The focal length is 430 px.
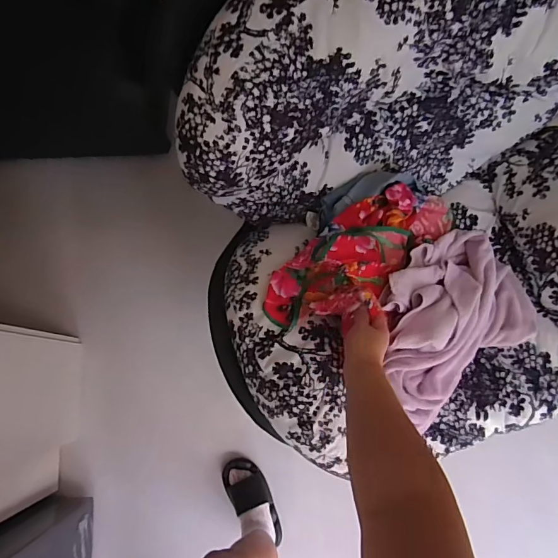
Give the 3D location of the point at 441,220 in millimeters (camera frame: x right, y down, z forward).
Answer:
(334, -120, 879)

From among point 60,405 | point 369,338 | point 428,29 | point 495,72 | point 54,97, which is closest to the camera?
point 369,338

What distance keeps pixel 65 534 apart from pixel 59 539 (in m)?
0.03

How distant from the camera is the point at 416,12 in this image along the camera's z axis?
651 millimetres

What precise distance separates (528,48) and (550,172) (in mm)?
273

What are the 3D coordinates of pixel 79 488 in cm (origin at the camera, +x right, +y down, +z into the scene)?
(-57.5, 60.6, 123.4)

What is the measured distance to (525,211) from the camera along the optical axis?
3.044ft

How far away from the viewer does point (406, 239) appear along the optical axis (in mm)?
821

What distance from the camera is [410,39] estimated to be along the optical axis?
0.68 m

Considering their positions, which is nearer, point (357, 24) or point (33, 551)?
point (357, 24)

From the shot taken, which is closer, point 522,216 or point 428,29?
point 428,29

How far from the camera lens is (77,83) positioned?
1354 mm

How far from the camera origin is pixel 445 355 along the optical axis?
78.3 cm

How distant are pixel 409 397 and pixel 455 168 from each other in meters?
0.54

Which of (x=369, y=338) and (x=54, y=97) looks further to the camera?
(x=54, y=97)

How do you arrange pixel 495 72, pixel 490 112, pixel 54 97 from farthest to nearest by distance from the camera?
1. pixel 54 97
2. pixel 490 112
3. pixel 495 72

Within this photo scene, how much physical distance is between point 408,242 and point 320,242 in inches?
6.83

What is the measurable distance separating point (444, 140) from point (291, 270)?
0.44 m

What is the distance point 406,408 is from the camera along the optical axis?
2.578ft

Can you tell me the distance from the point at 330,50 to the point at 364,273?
364mm

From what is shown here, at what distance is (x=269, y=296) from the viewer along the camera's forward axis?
77.5cm

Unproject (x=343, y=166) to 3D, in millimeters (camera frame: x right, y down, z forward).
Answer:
(129, -225, 853)

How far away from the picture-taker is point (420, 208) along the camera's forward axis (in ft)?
2.80
